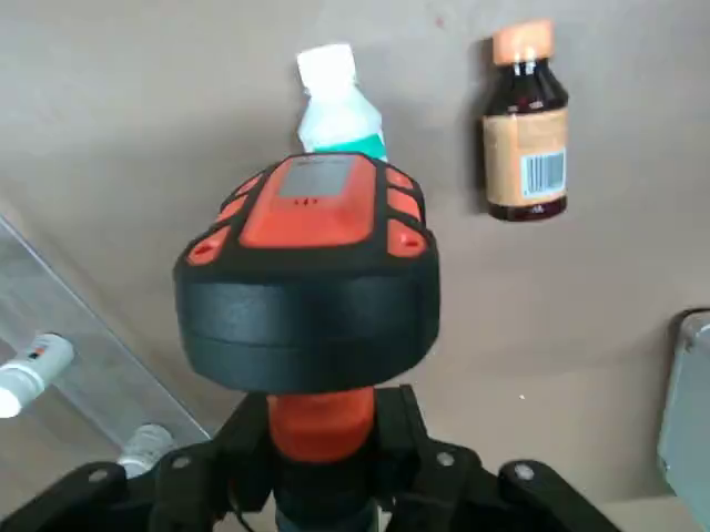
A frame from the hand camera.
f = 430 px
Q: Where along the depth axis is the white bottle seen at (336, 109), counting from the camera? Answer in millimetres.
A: ~219 mm
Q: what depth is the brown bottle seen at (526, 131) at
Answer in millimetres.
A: ~219 mm
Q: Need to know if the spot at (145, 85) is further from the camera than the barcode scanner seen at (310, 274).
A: yes
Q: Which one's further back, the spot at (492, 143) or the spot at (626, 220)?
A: the spot at (626, 220)
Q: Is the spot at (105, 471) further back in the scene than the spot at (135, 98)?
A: no
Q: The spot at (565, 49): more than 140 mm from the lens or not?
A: yes
